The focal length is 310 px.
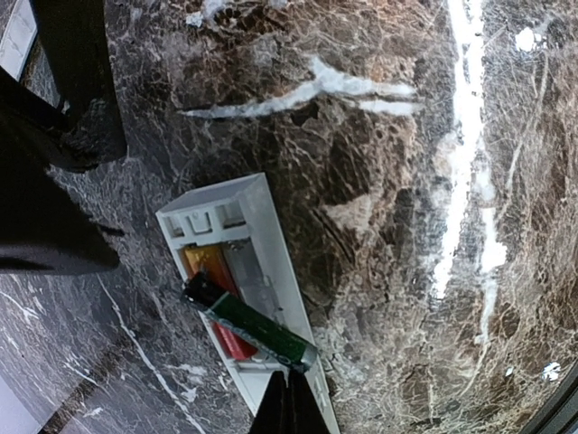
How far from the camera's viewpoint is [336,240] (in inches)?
3.84

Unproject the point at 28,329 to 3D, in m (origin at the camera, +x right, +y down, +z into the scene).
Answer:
(-0.227, 0.100, 0.200)

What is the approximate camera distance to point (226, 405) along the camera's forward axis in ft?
0.498

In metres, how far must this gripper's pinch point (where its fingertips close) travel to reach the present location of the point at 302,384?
0.015

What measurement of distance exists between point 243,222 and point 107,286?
10.3 cm

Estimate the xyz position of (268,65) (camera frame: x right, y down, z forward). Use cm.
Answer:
(-0.4, -4.4, 8.2)

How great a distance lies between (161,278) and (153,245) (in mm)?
16

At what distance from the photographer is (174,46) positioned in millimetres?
85

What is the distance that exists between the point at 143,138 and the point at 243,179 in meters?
0.042

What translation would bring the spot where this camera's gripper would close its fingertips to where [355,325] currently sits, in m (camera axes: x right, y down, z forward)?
(0.025, -0.014, 0.016)

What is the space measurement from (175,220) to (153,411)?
0.185 meters

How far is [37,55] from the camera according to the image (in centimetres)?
9.7

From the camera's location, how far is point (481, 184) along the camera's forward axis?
0.079 metres

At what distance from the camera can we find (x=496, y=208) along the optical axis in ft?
0.264

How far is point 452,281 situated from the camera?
0.305 ft

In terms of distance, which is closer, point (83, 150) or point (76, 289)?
point (83, 150)

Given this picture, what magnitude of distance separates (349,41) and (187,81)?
0.167 feet

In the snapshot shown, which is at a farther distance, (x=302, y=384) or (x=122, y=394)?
(x=122, y=394)

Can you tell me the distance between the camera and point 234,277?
8.8 cm

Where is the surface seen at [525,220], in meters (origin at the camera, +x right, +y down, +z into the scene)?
(0.079, 0.001, 0.079)

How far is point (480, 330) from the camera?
0.319 ft

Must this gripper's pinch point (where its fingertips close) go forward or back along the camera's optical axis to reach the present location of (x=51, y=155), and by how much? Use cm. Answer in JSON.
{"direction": "back", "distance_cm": 3.4}

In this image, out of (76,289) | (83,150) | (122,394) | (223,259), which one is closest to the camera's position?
(83,150)

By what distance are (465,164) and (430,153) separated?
1.2cm

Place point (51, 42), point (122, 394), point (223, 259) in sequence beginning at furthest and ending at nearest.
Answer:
point (122, 394) → point (223, 259) → point (51, 42)

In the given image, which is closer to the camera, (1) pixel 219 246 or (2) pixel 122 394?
(1) pixel 219 246

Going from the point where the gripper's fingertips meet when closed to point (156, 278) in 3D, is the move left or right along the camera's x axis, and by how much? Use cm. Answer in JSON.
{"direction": "left", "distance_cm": 5.6}
